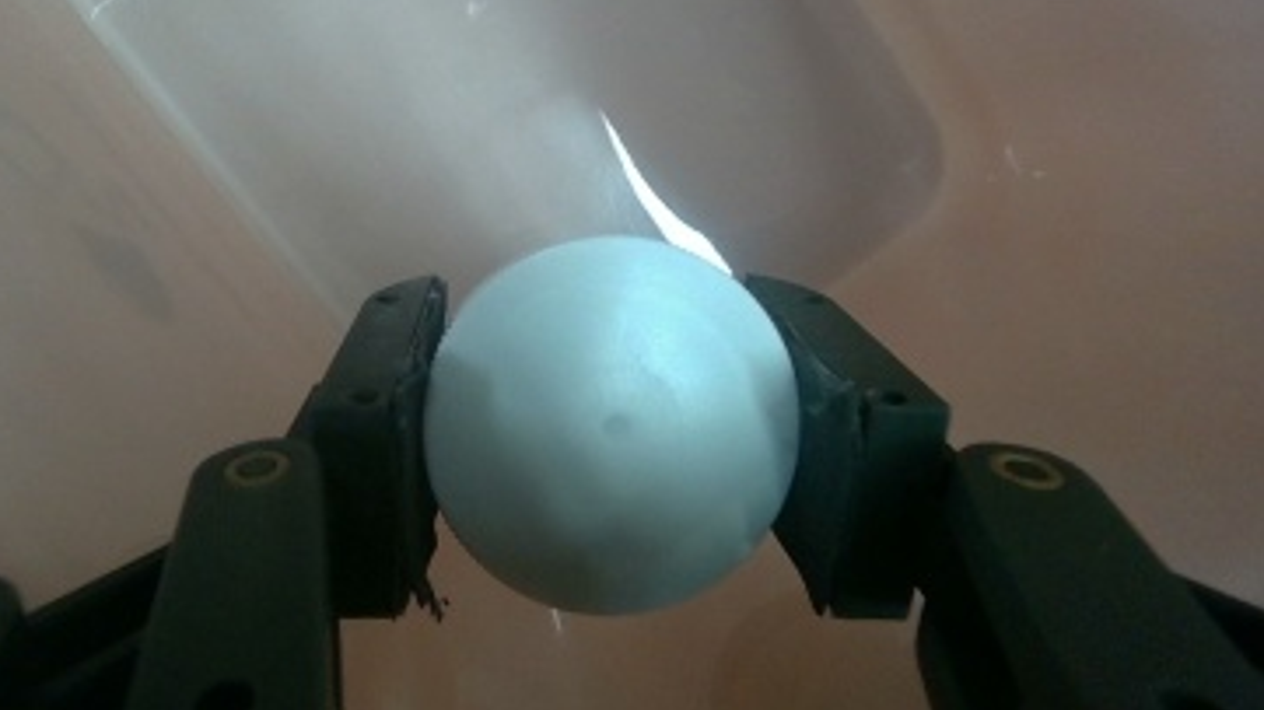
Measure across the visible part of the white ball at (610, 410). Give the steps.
True size: about 4.1 cm
Opposite edges: (610, 239), (610, 610)
Size in pixels = 610 - 239 = 371 px
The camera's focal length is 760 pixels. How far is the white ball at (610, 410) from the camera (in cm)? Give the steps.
Depth = focal length * true size / size in pixels = 760 * 4.1 / 371 = 8.4 cm
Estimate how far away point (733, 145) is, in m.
0.18
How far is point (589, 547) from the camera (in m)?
0.08
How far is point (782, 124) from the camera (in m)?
0.18
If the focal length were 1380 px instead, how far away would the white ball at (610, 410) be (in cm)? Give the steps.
Depth = focal length * true size / size in pixels = 1380 * 4.1 / 371 = 15.3 cm
